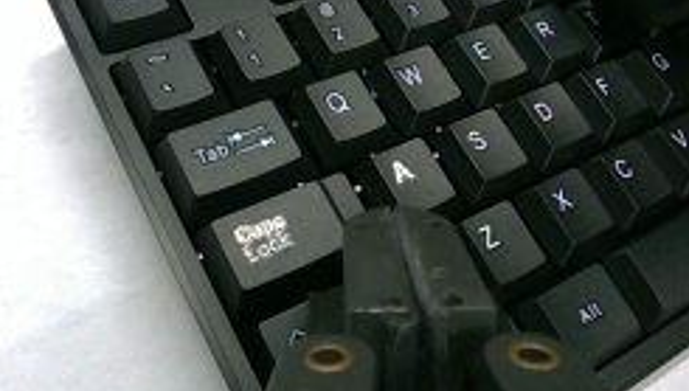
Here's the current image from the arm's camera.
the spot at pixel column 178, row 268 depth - 11 cm.
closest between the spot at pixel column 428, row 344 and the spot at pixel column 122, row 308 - The spot at pixel column 428, row 344.
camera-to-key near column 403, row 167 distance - 12 cm.
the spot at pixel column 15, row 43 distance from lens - 14 cm.
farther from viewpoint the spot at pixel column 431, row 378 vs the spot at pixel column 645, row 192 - The spot at pixel column 645, row 192.
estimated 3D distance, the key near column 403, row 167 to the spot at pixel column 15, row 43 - 9 cm.
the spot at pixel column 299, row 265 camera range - 11 cm.
